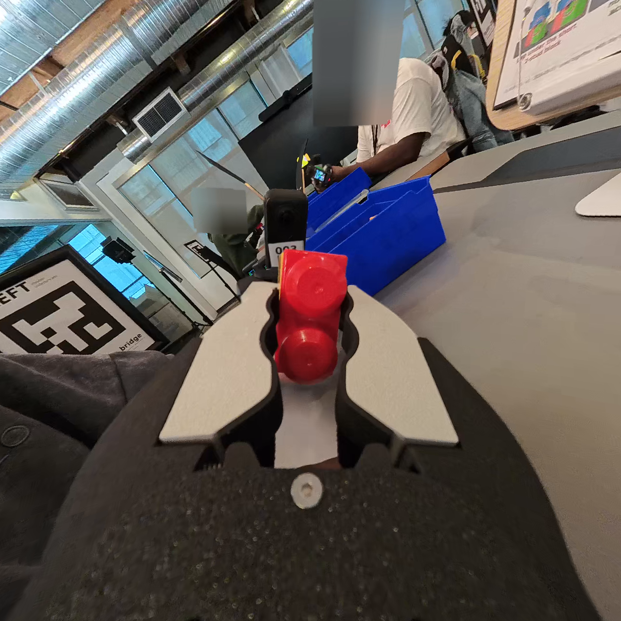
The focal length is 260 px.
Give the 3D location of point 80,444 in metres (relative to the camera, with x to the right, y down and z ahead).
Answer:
(-0.282, 0.164, 0.319)

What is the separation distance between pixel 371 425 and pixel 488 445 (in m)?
0.027

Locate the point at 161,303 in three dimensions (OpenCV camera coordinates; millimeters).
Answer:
(-2581, -115, 4506)

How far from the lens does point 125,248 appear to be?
133.19 inches

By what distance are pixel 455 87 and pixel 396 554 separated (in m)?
1.551

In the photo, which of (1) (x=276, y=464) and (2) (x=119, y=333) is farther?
(2) (x=119, y=333)

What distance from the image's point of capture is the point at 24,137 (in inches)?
96.55

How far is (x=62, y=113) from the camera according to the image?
2.457 metres

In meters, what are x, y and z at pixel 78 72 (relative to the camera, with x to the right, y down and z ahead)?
(-2.093, -2.140, 2.347)

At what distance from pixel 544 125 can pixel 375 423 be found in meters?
1.620

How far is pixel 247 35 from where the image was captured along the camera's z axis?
3.472 metres

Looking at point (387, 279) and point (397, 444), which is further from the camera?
point (387, 279)

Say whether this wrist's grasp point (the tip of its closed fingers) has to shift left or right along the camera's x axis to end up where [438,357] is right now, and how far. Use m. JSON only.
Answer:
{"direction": "right", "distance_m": 0.042}

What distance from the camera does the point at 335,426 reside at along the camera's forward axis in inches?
10.00

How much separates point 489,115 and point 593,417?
31.0cm

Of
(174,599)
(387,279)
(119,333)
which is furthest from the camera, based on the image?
(119,333)

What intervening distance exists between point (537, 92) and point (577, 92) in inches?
1.16

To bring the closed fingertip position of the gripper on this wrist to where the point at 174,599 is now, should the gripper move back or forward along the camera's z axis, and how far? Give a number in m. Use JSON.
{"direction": "back", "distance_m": 0.106}

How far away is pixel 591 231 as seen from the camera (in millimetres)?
252

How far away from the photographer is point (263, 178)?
367.5cm

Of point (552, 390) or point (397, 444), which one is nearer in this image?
point (397, 444)

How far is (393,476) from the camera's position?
51 mm

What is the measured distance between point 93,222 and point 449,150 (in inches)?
199.30

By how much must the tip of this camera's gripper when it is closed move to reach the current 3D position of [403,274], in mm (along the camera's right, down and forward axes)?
(147, -47, 267)

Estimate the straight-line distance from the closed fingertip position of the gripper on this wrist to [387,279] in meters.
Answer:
0.293

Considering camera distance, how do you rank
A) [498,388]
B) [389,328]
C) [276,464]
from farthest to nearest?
[276,464] → [498,388] → [389,328]

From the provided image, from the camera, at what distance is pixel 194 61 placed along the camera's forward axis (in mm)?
3686
